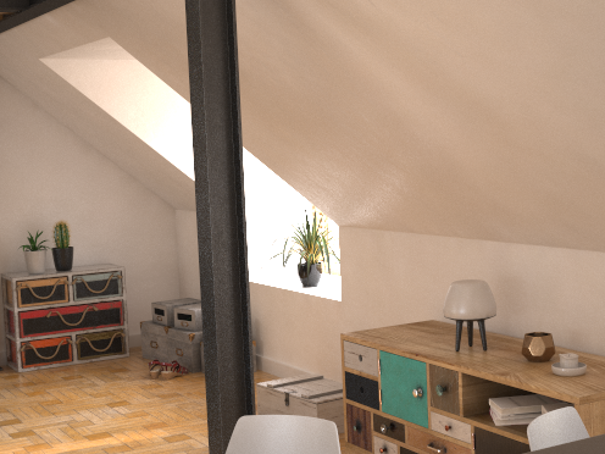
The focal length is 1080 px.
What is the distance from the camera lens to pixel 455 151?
4.51 metres

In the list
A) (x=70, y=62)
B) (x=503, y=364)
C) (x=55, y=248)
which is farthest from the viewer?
(x=55, y=248)

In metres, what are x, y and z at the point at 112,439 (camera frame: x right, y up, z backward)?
(-1.04, -1.17, -6.07)

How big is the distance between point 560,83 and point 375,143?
5.13 ft

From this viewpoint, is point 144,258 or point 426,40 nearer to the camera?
point 426,40

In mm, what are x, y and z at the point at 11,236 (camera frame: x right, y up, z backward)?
(-2183, -68, -8376)

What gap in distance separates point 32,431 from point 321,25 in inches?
132

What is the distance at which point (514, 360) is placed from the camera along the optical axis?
14.9ft

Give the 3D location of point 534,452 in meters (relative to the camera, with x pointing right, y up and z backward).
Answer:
(0.50, -0.48, -2.29)

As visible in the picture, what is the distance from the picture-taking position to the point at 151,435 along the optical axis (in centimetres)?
612

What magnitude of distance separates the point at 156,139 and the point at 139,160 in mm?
597

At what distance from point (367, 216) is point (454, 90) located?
2107mm

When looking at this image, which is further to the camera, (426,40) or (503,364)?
(503,364)

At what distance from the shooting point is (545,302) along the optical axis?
16.1 ft

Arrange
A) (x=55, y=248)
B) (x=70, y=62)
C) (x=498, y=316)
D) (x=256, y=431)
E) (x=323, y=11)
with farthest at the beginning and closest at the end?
1. (x=55, y=248)
2. (x=70, y=62)
3. (x=498, y=316)
4. (x=323, y=11)
5. (x=256, y=431)

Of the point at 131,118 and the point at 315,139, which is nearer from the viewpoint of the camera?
the point at 315,139

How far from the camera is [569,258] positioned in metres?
4.73

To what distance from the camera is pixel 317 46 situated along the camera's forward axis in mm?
4378

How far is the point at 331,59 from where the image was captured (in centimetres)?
441

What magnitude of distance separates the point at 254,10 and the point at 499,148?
1144 mm

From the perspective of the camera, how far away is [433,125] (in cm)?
439

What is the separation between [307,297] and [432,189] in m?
2.10

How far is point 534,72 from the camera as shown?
139 inches
